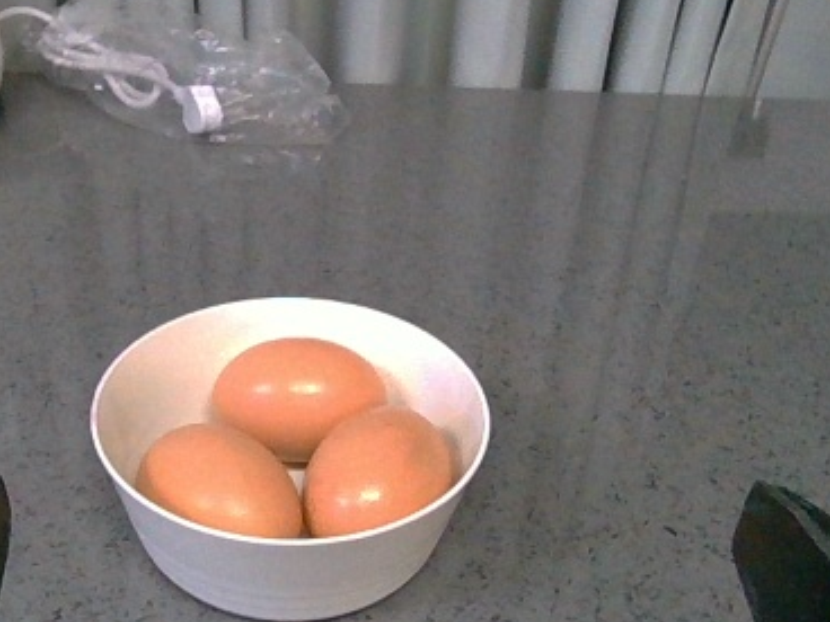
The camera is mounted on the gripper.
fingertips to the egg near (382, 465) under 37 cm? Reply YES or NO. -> YES
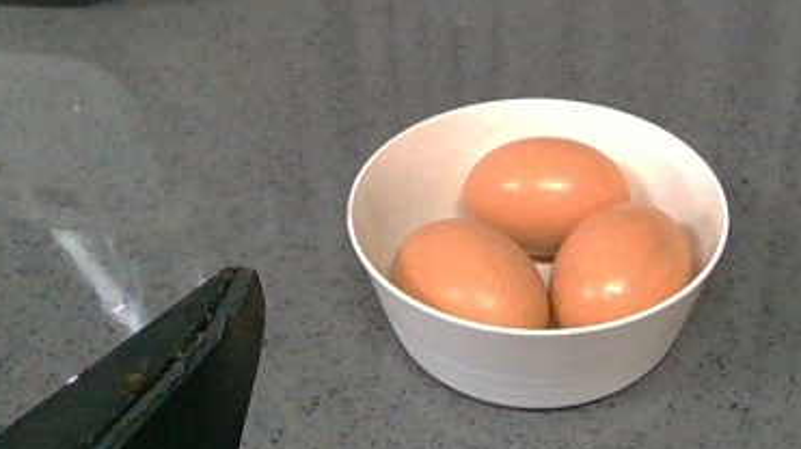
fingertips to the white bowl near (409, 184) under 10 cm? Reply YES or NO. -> NO
